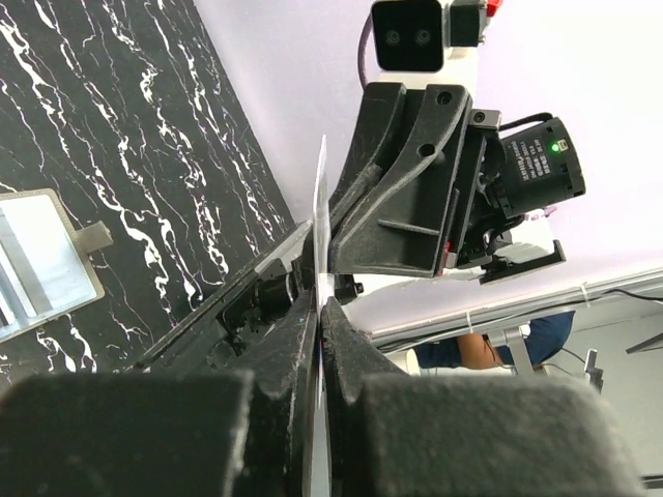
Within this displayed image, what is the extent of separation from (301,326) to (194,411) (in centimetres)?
7.6

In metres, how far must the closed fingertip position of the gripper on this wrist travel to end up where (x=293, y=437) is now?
0.094

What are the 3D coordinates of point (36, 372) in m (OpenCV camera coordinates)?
(-0.212, 0.089, 0.296)

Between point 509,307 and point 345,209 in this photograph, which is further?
point 509,307

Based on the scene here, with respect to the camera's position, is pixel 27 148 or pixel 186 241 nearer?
pixel 27 148

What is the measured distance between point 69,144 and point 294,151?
45.1cm

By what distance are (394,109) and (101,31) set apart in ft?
1.399

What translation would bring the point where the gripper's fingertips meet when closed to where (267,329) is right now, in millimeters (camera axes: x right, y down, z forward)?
(-78, 93, 434)

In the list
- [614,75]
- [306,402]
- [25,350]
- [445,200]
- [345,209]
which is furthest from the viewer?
[614,75]

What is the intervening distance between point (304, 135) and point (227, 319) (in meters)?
0.408

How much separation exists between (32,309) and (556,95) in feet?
2.532

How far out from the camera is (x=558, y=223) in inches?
29.17

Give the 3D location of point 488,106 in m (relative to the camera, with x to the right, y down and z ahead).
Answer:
(0.285, -0.252, 0.698)

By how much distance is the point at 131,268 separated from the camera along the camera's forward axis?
402 mm

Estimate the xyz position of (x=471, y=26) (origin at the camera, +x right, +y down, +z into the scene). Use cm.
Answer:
(8.0, -12.2, 21.8)

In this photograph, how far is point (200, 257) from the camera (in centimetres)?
50.5

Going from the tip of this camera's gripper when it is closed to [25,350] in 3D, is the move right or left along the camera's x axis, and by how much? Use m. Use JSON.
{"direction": "left", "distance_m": 0.217}

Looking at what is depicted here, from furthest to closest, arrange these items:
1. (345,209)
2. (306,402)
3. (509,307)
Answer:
(509,307)
(345,209)
(306,402)

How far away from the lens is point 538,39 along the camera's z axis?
64.4cm

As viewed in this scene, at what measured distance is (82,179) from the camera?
383mm

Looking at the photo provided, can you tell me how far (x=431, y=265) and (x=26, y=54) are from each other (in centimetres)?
41.1

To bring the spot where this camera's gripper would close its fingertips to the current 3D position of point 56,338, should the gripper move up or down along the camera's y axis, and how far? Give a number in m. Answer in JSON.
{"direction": "down", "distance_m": 0.049}

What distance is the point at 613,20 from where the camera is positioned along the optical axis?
24.23 inches

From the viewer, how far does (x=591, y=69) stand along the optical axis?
2.120 feet

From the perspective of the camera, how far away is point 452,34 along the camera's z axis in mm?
224

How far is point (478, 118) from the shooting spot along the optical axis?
0.722 ft

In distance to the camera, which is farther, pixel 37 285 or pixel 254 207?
pixel 254 207
